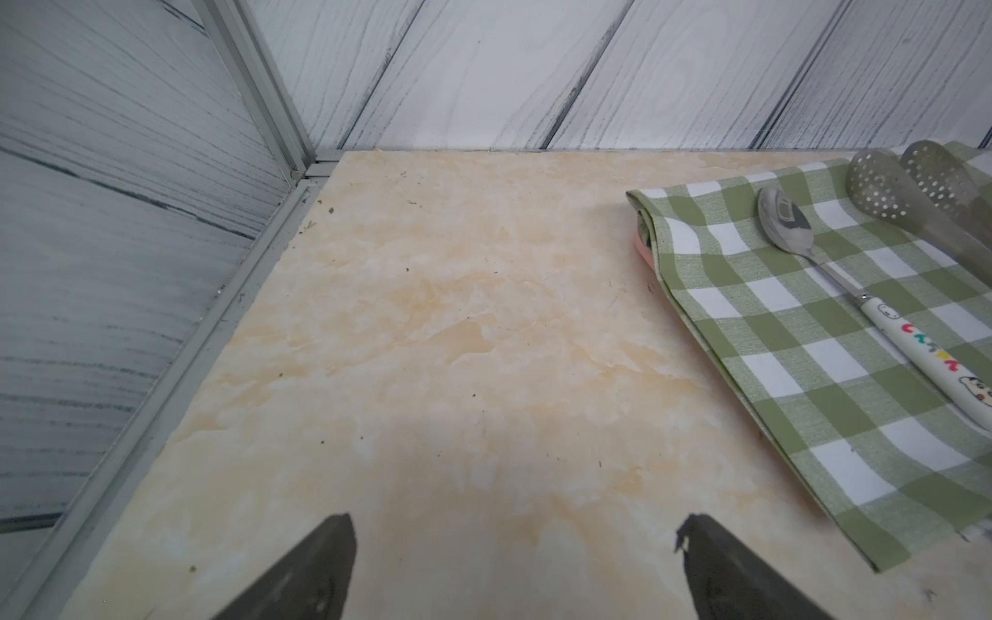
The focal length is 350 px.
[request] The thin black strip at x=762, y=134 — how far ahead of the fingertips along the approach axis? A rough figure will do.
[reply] 32 centimetres
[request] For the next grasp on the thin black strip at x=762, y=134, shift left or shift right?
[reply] right
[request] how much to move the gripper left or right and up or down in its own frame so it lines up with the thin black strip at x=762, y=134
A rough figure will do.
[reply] 25 centimetres to the right, 9 centimetres up
